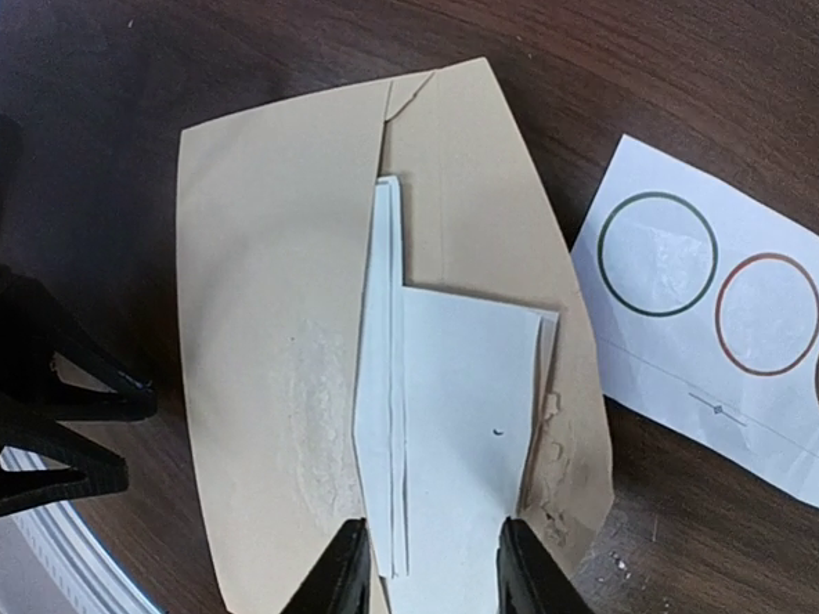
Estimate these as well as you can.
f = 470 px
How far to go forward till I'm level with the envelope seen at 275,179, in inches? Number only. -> 3.6
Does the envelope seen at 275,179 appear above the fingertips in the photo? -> yes
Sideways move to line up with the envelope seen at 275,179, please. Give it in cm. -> left by 5.3
